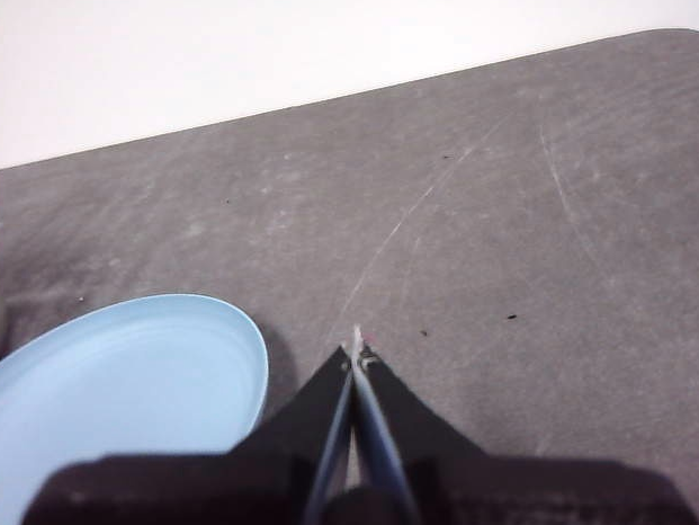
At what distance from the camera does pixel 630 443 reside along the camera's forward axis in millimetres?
224

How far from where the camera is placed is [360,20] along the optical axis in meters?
0.70

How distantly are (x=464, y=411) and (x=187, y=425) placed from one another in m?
0.15

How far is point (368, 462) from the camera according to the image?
0.333ft

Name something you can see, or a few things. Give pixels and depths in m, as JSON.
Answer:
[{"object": "plate", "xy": [121, 385], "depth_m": 0.317}]

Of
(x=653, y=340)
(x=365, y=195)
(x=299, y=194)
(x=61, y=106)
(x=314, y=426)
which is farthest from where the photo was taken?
(x=61, y=106)

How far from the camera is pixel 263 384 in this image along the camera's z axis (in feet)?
0.87

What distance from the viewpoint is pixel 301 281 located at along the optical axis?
0.38 metres

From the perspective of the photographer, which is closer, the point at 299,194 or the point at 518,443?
the point at 518,443

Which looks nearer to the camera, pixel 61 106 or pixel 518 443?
pixel 518 443

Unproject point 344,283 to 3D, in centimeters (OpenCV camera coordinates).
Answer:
(-0.3, 1.5, 36.5)

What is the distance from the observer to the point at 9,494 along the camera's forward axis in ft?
0.87

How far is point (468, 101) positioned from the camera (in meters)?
0.62

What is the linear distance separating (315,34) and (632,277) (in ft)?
1.84

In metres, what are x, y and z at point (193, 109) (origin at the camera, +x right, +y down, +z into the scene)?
(-0.233, -0.228, 0.761)

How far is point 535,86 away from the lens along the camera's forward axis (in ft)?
2.00

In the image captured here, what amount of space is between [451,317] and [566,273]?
8.0cm

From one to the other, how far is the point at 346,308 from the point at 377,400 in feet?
0.81
